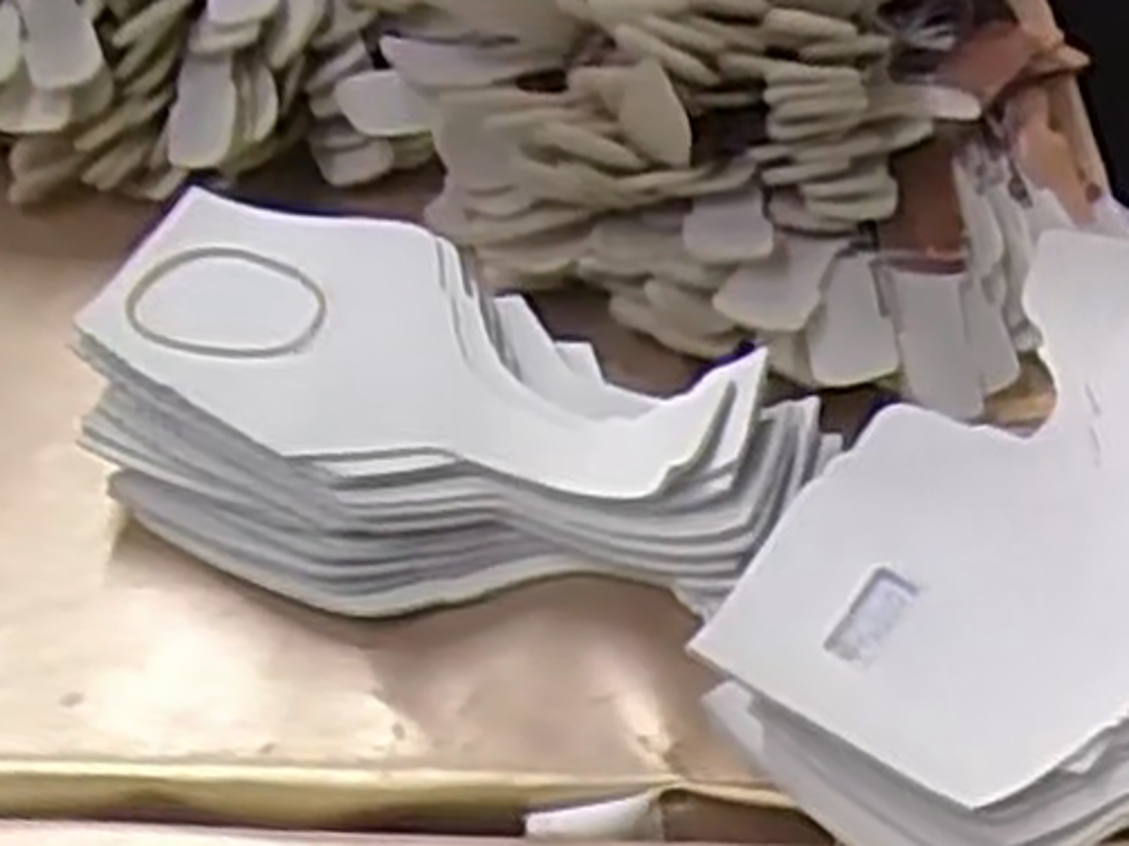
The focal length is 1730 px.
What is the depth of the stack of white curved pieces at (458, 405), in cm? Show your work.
Edges: (81, 308), (753, 556)
Actual span ≈ 19.0 cm
Span in the image = sqrt((753 - 81)^2 + (556 - 308)^2) = 716 px
Depth = focal length * actual span / span in the image = 1730 * 19.0 / 716 = 45.9 cm
